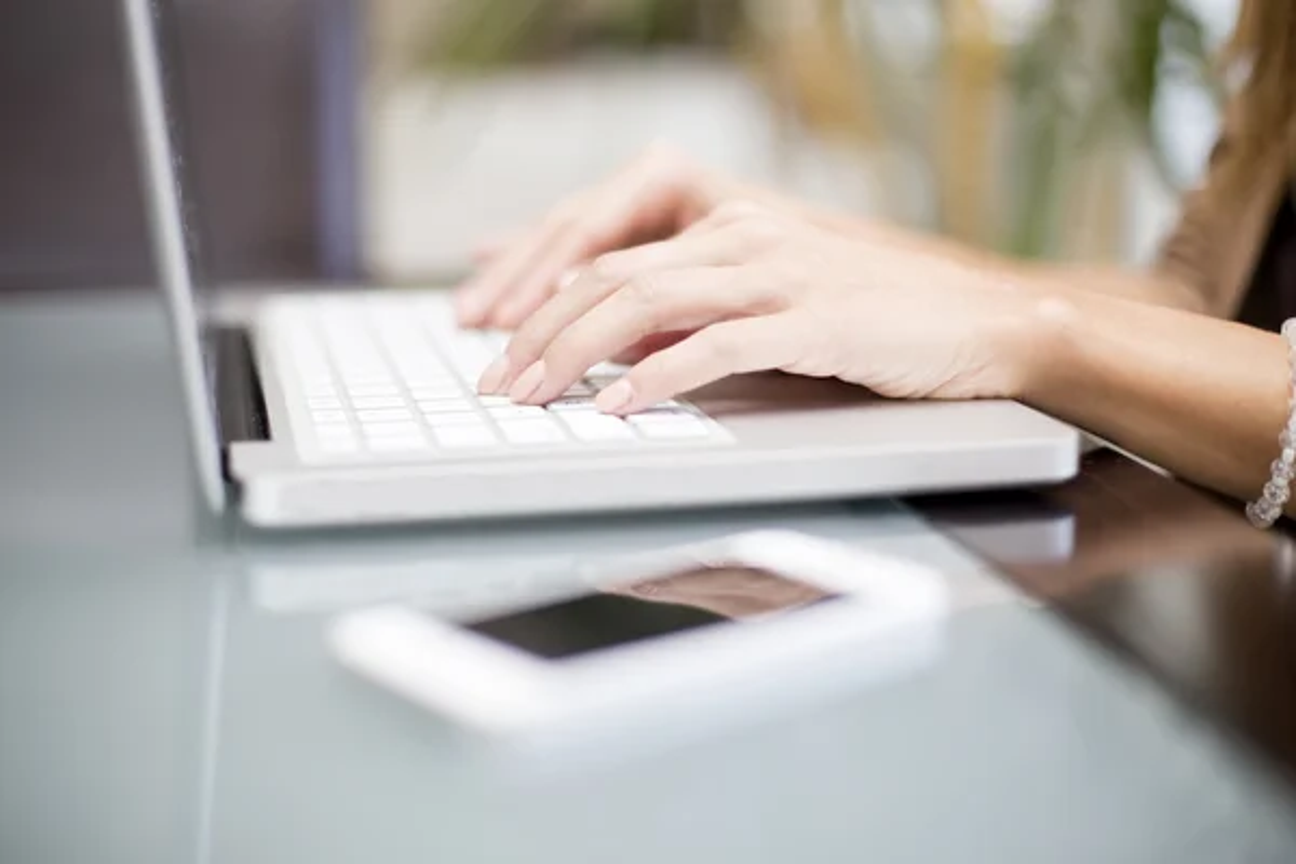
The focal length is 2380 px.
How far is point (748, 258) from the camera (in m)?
0.619
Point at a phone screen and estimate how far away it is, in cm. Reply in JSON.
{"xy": [653, 610], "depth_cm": 48.4}
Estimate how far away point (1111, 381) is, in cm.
61.8
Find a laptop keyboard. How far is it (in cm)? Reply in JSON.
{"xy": [430, 387], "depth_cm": 61.7}
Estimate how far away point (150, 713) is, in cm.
45.6
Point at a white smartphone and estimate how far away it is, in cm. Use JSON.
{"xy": [659, 636], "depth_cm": 46.9}
